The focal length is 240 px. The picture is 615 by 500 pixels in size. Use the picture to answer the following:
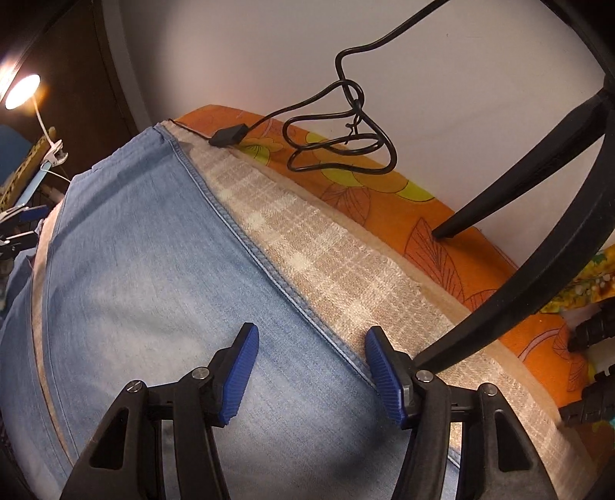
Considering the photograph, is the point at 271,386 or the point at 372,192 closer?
the point at 271,386

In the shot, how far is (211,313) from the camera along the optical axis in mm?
119

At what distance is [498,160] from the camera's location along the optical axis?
0.393 feet

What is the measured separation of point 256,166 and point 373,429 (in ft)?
0.670

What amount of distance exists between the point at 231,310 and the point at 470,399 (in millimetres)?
120

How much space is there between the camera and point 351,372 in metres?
0.104

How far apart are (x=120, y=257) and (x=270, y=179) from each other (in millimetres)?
134

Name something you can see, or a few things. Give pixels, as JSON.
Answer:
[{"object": "tripod", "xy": [535, 163]}]

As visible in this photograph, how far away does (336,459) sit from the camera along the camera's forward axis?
81 millimetres

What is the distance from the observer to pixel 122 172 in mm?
210

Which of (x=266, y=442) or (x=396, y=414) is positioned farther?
(x=266, y=442)

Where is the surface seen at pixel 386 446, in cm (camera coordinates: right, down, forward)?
(3.8, 8.8, 8.3)

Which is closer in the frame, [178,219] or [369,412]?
[369,412]

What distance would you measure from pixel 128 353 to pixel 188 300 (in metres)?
0.055

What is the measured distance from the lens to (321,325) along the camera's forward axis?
0.116m

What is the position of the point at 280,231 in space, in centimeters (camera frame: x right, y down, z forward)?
(-1.8, -2.0, 14.7)

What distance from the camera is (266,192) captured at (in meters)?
0.165

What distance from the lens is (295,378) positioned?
10.3 centimetres
